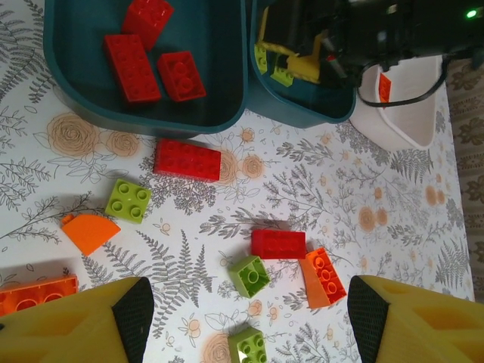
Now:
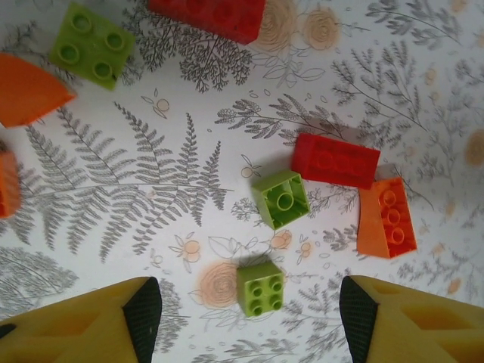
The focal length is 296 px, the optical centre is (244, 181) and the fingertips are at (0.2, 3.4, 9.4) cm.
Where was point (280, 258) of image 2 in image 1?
[257, 323]
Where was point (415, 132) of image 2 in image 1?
[324, 216]
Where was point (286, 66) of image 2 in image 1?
[237, 190]
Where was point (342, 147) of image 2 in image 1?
[280, 234]
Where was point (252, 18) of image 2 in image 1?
[215, 168]
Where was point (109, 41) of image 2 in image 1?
[139, 195]
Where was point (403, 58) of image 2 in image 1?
[304, 173]
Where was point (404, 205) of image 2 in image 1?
[330, 265]
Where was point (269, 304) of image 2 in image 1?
[257, 359]
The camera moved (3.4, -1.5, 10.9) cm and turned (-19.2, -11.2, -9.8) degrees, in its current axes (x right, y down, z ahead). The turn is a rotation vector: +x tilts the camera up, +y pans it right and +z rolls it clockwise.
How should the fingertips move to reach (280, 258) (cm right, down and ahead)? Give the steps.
Match in image 1: (257, 323)
Lens distortion: small
Corrected for the turn = (257, 323) rotated by (19.2, 11.2, 9.8) degrees = (298, 221)
Shift in y = 221 - 258 = -37 px
Pixels from centre = 221 - 181 = 40 px
Depth = (focal length * move down - pixels from centre * move ahead) / shift = (296 * (-1.5) - 40 * 10.9) / (-37) = (-444 - 436) / (-37) = -880 / (-37) = 23.8 cm
Right of the camera = (x - centre x) * depth / focal length = (280 - 244) * 23.8 / 296 = 2.9 cm
Down from the camera = (y - centre y) * depth / focal length = (258 - 181) * 23.8 / 296 = 6.2 cm
Offset = (right, down, depth) - fingertips = (2.9, 6.2, 23.8) - (0.2, 3.4, 9.4) = (2.7, 2.8, 14.4) cm
If I closed now, would that point be between the fingertips? no
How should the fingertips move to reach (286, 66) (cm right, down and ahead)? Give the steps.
Match in image 1: (237, 190)
Lens distortion: small
Corrected for the turn = (237, 190) rotated by (19.2, 11.2, 9.8) degrees = (304, 91)
Shift in y = 91 - 66 = 25 px
Pixels from centre = 91 - 181 = -90 px
Depth = (focal length * move down - pixels from centre * move ahead) / shift = (296 * (-1.5) - (-90) * 10.9) / 25 = (-444 - (-981)) / 25 = 537 / 25 = 21.5 cm
Right of the camera: about 3.1 cm
Down from the camera: about -8.5 cm
Offset = (right, down, depth) - fingertips = (3.1, -8.5, 21.5) - (0.2, 3.4, 9.4) = (2.9, -11.9, 12.1) cm
If I closed now, would that point be between the fingertips? no
